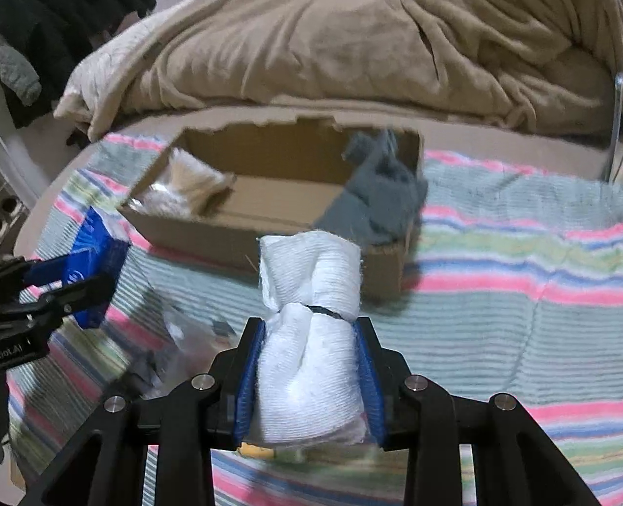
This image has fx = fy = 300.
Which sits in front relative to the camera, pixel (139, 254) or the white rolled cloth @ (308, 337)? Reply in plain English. Should be the white rolled cloth @ (308, 337).
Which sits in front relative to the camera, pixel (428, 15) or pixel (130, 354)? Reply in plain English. Should be pixel (130, 354).
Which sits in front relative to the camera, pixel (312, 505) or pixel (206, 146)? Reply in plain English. Should be pixel (312, 505).
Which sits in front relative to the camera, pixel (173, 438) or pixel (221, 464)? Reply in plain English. Should be pixel (173, 438).
